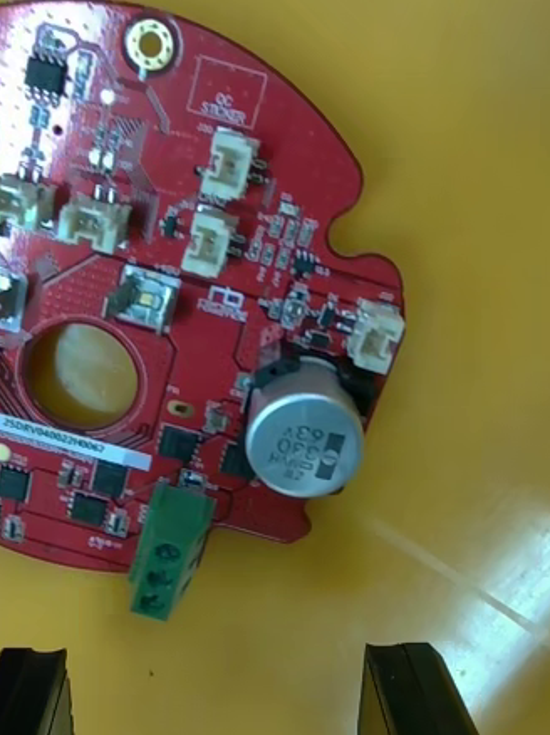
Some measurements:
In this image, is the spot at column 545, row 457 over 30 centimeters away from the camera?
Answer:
nope
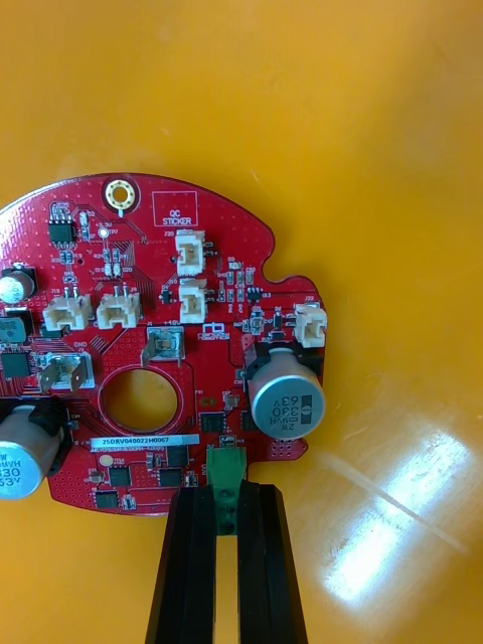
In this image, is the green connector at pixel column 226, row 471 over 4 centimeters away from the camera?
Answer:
yep
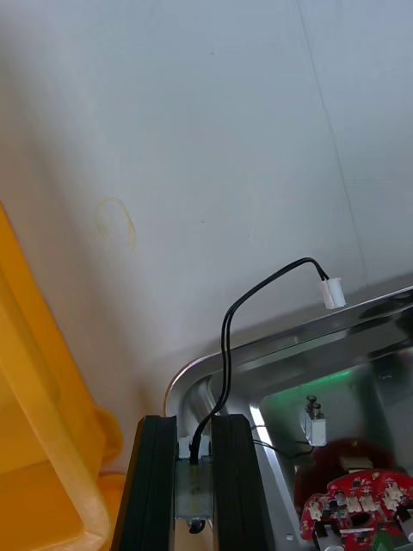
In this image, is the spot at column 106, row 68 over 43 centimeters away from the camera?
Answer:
nope
